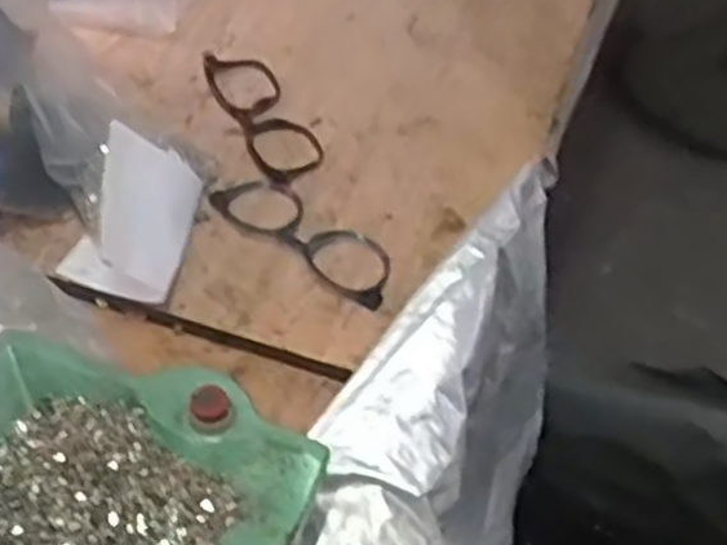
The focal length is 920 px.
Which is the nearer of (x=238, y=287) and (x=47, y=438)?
(x=47, y=438)

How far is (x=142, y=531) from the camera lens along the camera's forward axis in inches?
17.43

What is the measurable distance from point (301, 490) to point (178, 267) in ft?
0.833

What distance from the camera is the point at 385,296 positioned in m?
0.694

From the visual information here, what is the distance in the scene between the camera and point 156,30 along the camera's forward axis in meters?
0.921

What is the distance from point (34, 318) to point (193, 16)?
454mm

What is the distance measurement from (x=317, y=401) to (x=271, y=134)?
0.300 metres

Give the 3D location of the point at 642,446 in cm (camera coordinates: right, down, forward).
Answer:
(42.1, 27.0, 148.1)

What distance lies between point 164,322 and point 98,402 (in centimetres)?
16.2

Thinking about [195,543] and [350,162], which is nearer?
[195,543]

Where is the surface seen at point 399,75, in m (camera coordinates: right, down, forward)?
(0.031, -0.189, 0.952)

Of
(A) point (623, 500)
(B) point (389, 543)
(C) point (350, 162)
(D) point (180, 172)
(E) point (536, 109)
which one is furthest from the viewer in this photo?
(A) point (623, 500)

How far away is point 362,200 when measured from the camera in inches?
30.84

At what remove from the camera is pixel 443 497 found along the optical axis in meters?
0.563

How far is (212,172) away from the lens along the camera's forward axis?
0.762m

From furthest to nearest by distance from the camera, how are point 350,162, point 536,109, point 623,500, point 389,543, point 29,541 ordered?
point 623,500, point 536,109, point 350,162, point 389,543, point 29,541

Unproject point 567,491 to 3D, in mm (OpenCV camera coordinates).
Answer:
(332, 363, 1562)

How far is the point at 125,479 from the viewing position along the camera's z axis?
1.504 ft

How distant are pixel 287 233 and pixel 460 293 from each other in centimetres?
13.6

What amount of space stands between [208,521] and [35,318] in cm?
23.4

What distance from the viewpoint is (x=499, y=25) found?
130.3 centimetres

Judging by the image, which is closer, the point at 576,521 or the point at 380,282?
the point at 380,282

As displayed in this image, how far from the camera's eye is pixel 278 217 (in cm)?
72.3
